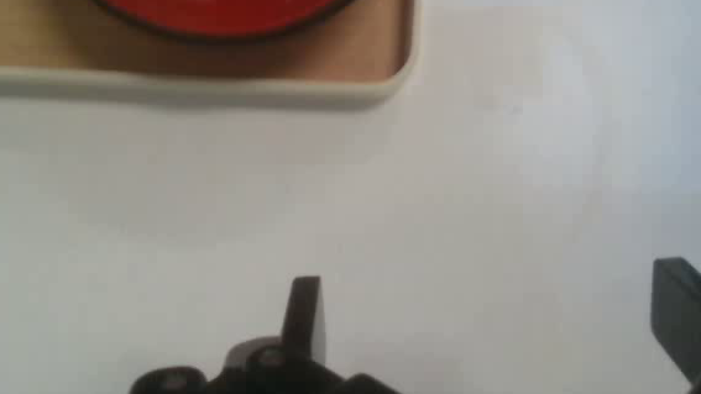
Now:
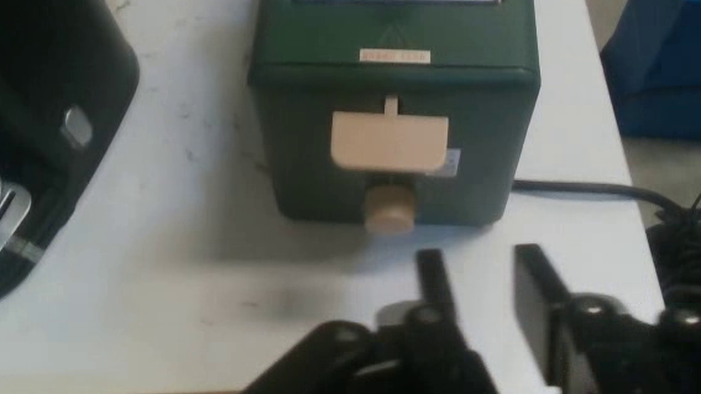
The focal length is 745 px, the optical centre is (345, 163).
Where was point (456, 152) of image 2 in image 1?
out of view
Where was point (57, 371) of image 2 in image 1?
out of view
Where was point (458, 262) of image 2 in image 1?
out of view
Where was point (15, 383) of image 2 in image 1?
out of view
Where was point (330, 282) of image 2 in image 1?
out of view
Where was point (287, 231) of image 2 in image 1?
out of view
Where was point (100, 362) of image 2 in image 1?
out of view
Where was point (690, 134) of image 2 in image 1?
out of view
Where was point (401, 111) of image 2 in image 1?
out of view
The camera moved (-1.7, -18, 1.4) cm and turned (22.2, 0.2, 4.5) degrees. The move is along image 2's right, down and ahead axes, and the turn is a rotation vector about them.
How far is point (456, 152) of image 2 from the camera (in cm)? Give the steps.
Match in image 1: out of view, so can't triangulate
Depth ≈ 36.6 cm
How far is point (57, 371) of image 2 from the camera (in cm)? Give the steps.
Match in image 1: out of view, so can't triangulate
Depth ≈ 41.5 cm
